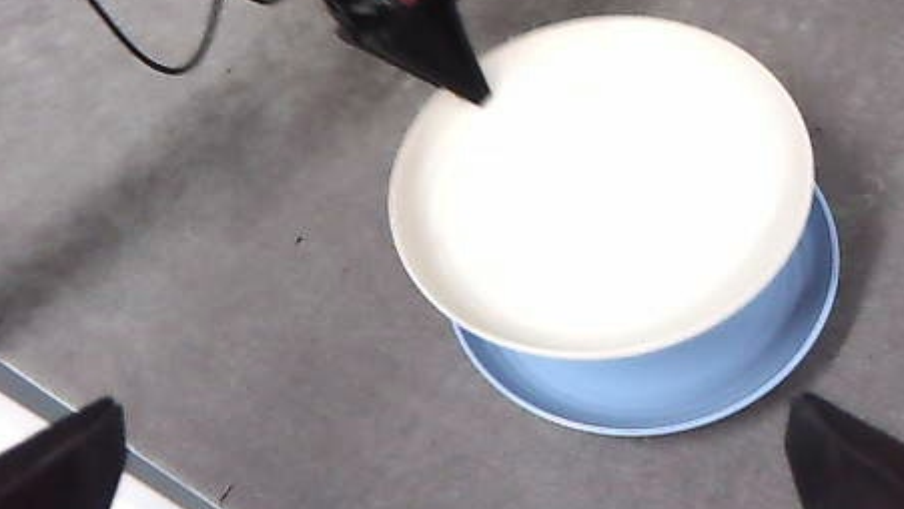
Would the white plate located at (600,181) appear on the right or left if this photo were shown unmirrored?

Right

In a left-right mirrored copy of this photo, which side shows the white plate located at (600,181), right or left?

Left

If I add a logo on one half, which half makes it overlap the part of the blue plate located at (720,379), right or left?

Right

